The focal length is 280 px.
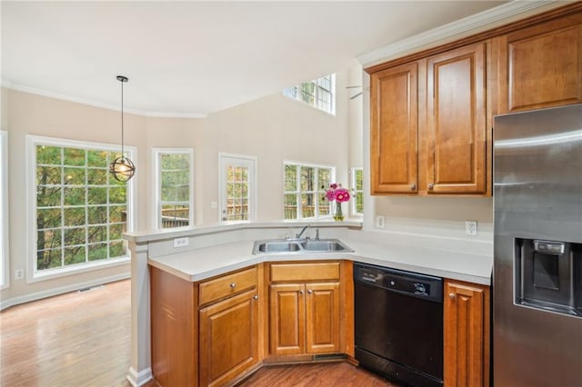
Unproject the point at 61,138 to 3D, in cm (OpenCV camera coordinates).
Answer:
(-306, -73, 376)

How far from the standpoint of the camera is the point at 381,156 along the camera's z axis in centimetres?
231

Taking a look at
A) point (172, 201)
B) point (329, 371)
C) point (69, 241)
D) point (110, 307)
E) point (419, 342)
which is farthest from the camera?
point (172, 201)

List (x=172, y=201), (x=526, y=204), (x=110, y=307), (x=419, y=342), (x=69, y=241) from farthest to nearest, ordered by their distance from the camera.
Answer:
(x=172, y=201)
(x=69, y=241)
(x=110, y=307)
(x=419, y=342)
(x=526, y=204)

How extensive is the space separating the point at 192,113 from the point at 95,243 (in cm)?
248

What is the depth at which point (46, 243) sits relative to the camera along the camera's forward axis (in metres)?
3.72

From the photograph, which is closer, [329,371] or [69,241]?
[329,371]

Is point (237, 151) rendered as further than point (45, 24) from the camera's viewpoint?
Yes

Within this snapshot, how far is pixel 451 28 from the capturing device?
2092mm

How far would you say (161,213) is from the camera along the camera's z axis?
478 cm

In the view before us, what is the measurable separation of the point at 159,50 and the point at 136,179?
2637mm

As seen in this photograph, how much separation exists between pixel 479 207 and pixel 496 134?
2.62 feet

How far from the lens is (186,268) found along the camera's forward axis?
5.79ft

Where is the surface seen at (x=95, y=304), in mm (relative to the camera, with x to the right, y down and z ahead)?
(-2348, 1341, 3398)

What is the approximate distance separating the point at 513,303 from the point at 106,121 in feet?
16.5

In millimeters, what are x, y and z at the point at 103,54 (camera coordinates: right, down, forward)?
(-1727, -1284, 2596)

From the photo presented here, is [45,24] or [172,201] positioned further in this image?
[172,201]

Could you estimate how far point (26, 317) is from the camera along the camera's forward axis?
3061 millimetres

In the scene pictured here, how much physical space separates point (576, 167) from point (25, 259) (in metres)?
5.16

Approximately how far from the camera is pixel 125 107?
4352 mm

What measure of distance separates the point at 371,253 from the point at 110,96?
3949 millimetres

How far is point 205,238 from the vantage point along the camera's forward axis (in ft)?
7.85

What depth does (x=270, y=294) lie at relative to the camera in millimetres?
2105
